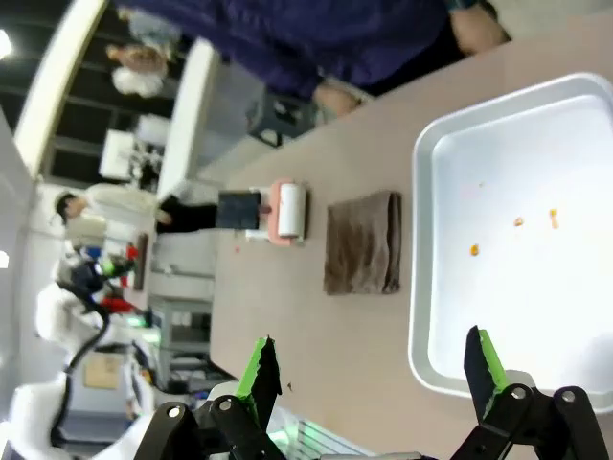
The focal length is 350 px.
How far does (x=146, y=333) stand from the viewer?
2090mm

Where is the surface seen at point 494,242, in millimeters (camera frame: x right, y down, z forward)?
(226, 3, 367)

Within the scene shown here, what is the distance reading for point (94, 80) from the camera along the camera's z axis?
4474 millimetres

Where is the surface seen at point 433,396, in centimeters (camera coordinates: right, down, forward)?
(16.9, 20.0, 39.7)

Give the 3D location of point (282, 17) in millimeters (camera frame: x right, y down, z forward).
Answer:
(-30, -342, 463)

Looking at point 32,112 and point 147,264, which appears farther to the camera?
point 32,112

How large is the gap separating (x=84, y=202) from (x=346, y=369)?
2.474 m

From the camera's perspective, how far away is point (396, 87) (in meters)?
0.583

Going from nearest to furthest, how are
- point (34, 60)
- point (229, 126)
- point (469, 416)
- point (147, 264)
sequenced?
point (469, 416) < point (147, 264) < point (229, 126) < point (34, 60)

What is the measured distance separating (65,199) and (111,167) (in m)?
2.549

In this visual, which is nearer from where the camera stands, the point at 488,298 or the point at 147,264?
the point at 488,298

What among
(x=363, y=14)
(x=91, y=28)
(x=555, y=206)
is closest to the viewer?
(x=555, y=206)

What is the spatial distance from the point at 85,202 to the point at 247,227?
222.7 centimetres

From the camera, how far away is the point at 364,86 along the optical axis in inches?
23.98

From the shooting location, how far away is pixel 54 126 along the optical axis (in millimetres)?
4146

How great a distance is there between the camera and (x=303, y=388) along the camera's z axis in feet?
2.031

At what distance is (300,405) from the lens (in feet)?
2.026

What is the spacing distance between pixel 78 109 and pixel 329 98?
540.5cm

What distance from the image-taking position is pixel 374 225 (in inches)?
20.43

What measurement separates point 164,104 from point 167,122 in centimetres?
74.1

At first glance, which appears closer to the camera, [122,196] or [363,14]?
[363,14]

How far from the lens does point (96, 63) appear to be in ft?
14.382

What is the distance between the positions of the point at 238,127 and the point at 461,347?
2.970m
